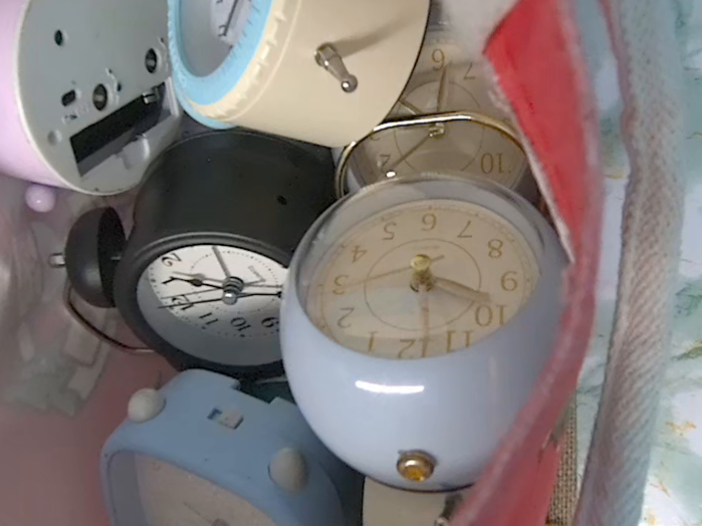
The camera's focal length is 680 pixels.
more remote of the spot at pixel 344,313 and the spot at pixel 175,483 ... spot at pixel 175,483
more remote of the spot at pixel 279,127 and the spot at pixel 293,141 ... spot at pixel 293,141
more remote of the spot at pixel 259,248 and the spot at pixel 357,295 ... spot at pixel 259,248
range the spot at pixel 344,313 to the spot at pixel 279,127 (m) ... 0.063
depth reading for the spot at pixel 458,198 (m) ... 0.201
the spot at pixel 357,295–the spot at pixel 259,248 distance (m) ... 0.048
